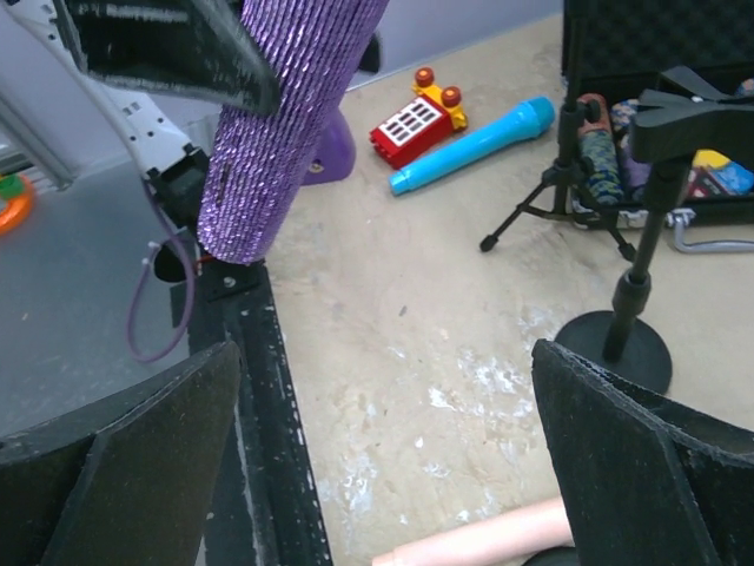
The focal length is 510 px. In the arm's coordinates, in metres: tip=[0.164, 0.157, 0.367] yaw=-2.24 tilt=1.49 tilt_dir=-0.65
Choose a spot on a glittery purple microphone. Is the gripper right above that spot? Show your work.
Glittery purple microphone: pixel (310, 34)
Where the gripper would land: below the picture
Gap right in the picture ≈ -0.007 m
Gap up in the picture ≈ 0.076 m
Picture right, in the arm's axes = (cos(yaw), sin(yaw)) = (cos(-2.24), sin(-2.24)) = (-0.620, -0.784)
Picture up, in the arm's axes = (-sin(yaw), cos(yaw)) = (0.784, -0.620)
Move = gap right × picture right + gap up × picture up = -0.007 × (-0.620, -0.784) + 0.076 × (0.784, -0.620) = (0.064, -0.042) m
Goal = tip + move = (0.164, 0.157) + (0.064, -0.042) = (0.228, 0.115) m
Length of the move = √(0.064² + (-0.042)²) = 0.077 m
Lined up (within 0.02 m)? 0.077 ≥ 0.02, so no
